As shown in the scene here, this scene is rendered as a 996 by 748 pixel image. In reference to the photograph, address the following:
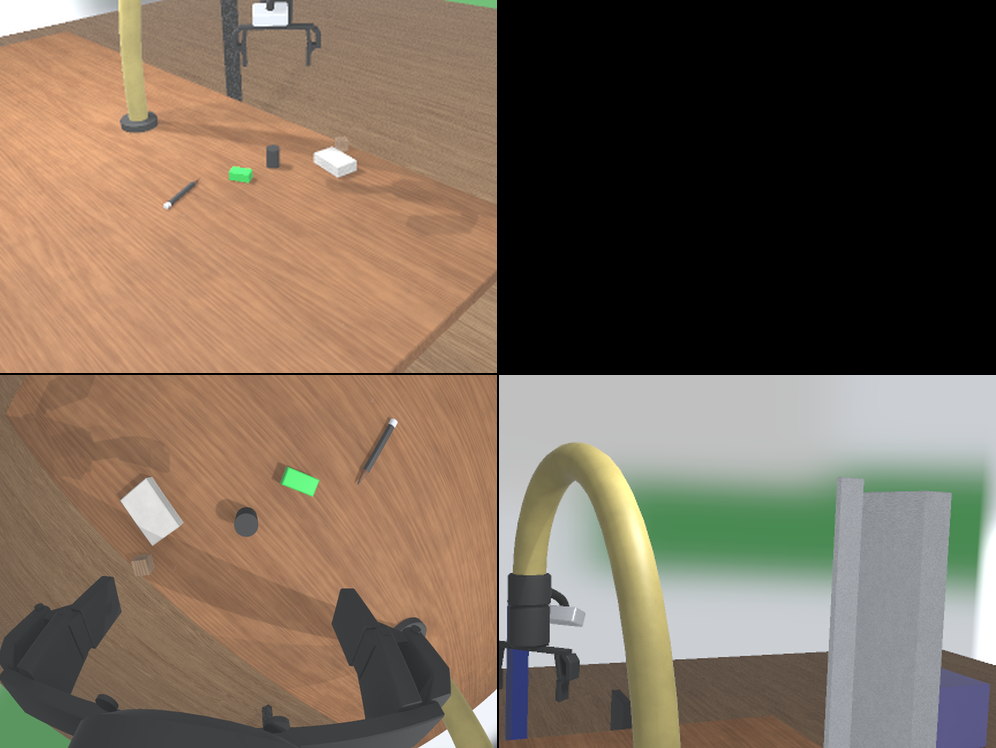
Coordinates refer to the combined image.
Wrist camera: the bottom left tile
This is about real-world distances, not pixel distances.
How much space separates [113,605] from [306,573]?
0.289 meters

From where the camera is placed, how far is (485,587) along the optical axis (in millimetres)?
372

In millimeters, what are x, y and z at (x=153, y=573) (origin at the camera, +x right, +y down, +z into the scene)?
(-146, 19, 354)

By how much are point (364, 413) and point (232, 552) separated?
27.2 centimetres

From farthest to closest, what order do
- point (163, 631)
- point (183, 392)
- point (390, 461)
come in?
1. point (163, 631)
2. point (390, 461)
3. point (183, 392)

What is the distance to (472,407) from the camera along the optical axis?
23.2 cm

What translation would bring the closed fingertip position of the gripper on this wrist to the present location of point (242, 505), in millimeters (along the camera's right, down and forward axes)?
(4, -94, 202)

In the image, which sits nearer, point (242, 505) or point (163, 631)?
point (242, 505)

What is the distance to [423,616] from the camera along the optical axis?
39.4cm

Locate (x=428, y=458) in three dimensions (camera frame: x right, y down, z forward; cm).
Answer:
(27.6, -15.8, 27.9)

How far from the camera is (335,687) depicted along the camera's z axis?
46.4cm

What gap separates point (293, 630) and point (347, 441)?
0.306 meters

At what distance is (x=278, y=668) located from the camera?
0.434 m

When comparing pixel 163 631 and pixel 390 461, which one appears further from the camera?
pixel 163 631

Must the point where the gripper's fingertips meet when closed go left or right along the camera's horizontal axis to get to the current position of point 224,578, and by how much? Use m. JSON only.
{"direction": "left", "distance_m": 0.023}

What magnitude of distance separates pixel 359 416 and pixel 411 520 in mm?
178

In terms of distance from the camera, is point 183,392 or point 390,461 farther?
point 390,461

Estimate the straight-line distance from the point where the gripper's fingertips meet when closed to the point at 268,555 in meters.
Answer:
0.235

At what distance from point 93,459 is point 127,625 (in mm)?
1316

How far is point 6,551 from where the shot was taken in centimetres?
116.1

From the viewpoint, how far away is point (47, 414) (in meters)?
0.246

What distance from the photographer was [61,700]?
0.144 feet

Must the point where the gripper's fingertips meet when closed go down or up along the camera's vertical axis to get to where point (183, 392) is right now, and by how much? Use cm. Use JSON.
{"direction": "up", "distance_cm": 23.7}

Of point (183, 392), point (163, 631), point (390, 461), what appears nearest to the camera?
point (183, 392)

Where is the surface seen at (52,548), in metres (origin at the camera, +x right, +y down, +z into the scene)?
(-1.209, -0.079, 1.159)

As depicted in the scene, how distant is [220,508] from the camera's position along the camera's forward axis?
1.039 feet

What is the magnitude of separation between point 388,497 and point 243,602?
27.2 centimetres
